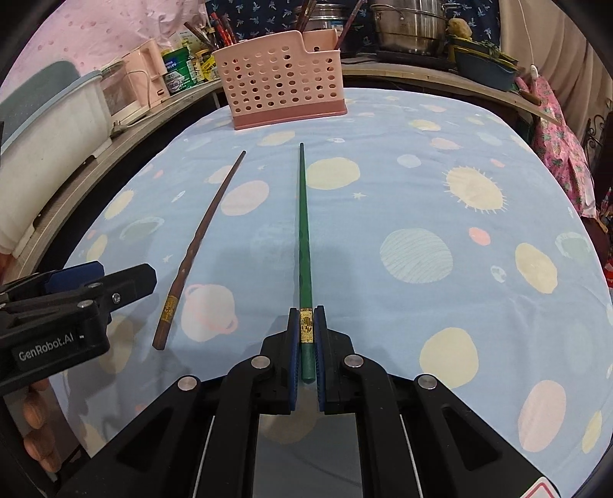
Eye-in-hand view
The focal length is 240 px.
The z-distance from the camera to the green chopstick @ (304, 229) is 166 millimeters.
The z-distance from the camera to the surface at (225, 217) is 197 millimeters.
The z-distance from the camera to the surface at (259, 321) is 134 millimeters.
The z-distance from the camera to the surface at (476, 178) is 184 millimeters.
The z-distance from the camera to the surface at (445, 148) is 220 millimeters.
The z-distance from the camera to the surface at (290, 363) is 80 millimeters.
